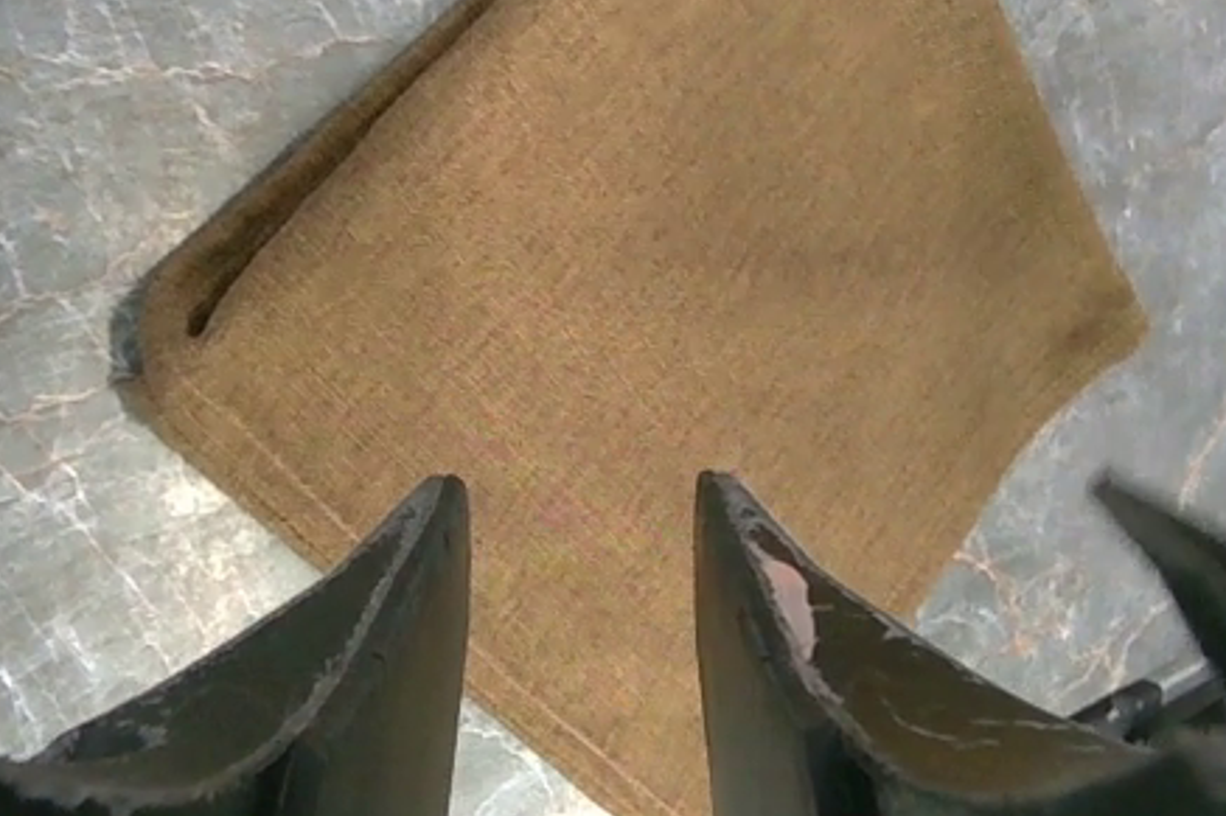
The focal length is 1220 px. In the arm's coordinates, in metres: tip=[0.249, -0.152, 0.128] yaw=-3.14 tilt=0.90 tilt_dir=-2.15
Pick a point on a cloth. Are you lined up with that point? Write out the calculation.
Cloth: at (674, 236)
Spot straight below the gripper: (251, 362)
Gap right in the picture ≈ 0.113 m
Gap up in the picture ≈ 0.019 m
Picture right, in the arm's axes = (cos(yaw), sin(yaw)) = (cos(-3.14), sin(-3.14)) = (-1.000, -0.002)
Picture up, in the arm's axes = (-sin(yaw), cos(yaw)) = (0.002, -1.000)
Move = gap right × picture right + gap up × picture up = 0.113 × (-1.000, -0.002) + 0.019 × (0.002, -1.000) = (-0.113, -0.019) m
New position = tip + move = (0.249, -0.152) + (-0.113, -0.019) = (0.136, -0.171) m
Distance to move = √((-0.113)² + (-0.019)²) = 0.115 m
Lined up (within 0.02 m)? 0.115 ≥ 0.02, so no
